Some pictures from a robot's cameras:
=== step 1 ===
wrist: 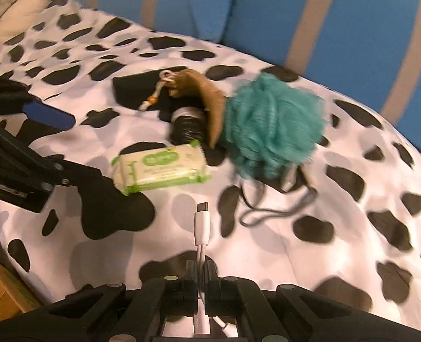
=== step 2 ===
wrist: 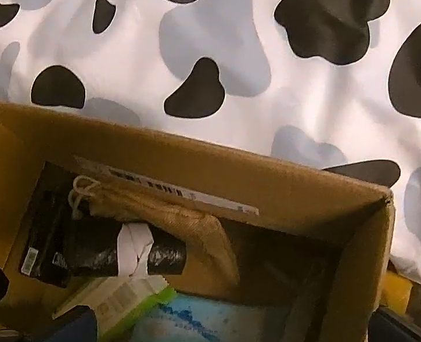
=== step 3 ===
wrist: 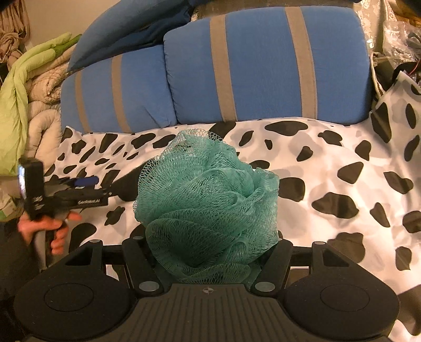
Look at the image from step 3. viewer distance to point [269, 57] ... 397 mm
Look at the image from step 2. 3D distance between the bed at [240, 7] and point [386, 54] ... 95 mm
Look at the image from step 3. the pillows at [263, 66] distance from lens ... 415 mm
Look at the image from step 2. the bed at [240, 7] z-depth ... 265 mm
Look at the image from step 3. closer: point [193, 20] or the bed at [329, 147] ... The bed at [329, 147]
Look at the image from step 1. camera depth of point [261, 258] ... 245 mm
